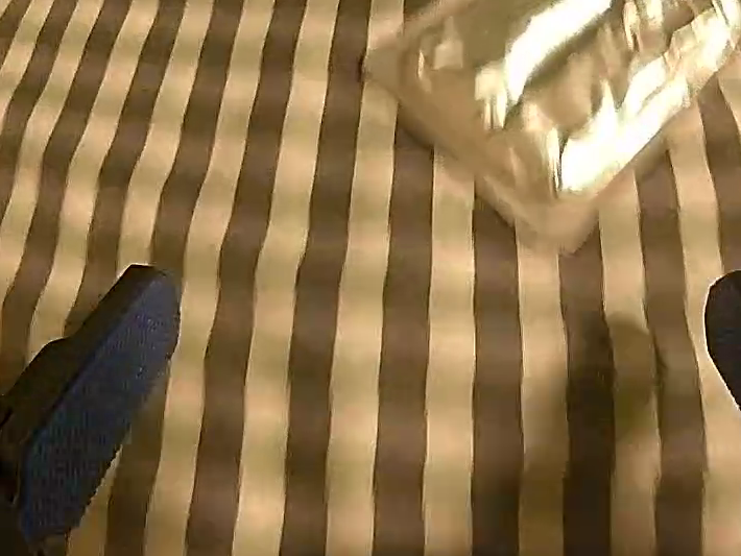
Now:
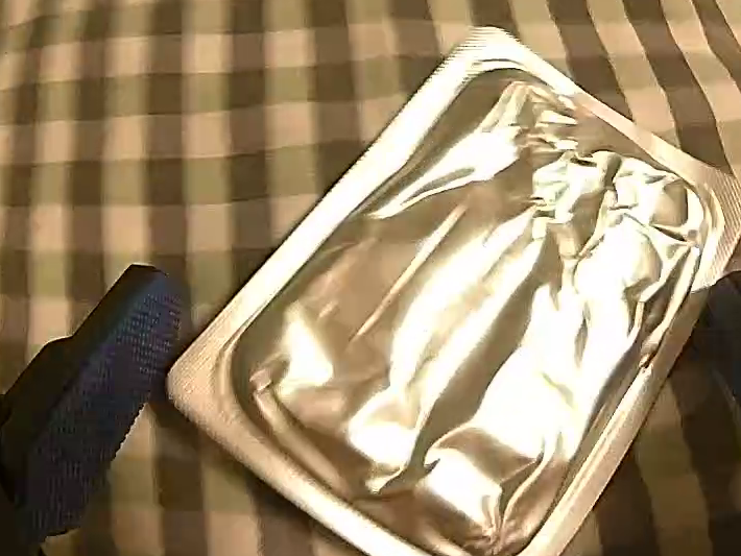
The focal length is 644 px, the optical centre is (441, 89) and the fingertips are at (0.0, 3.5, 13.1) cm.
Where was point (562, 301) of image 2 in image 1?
[621, 31]
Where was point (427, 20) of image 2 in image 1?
out of view
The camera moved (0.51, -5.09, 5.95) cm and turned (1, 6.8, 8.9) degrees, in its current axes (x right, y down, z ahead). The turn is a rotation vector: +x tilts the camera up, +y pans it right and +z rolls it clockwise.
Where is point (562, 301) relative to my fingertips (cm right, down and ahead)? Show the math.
In image 1: (621, 31)
Lens distortion: small
Without the rotation = (621, 31) rotated by (-1, -6.8, -8.9) degrees = (531, 23)
Shift in y = 23 − 301 = -278 px
Pixels from centre = 23 − 89 = -66 px
Depth = (focal length × move down − pixels from centre × move ahead) / shift = (644 × (-5.09) − (-66) × 5.95) / (-278) = (-3277.96 − (-392.7)) / (-278) = -2885.26 / (-278) = 10.4 cm
Right of the camera ≈ 2.1 cm
Down from the camera ≈ 3.6 cm
From the fingertips = (right, down, depth) − fingertips = (2.1, 3.6, 10.4) − (0.0, 3.5, 13.1) = (2.1, 0.1, -2.7) cm
Between the fingers? maybe
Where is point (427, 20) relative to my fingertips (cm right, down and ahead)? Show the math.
In image 1: out of view, so can't triangulate
Estimated depth ≈ 13.8 cm
Right of the camera = (x − centre x) × depth / focal length = (427 − 441) × 13.8 / 644 = -0.3 cm
Down from the camera = (y − centre y) × depth / focal length = (20 − 89) × 13.8 / 644 = -1.5 cm
From the fingertips = (right, down, depth) − fingertips = (-0.3, -1.5, 13.8) − (0.0, 3.5, 13.1) = (-0.3, -5.0, 0.7) cm
Between the fingers? no
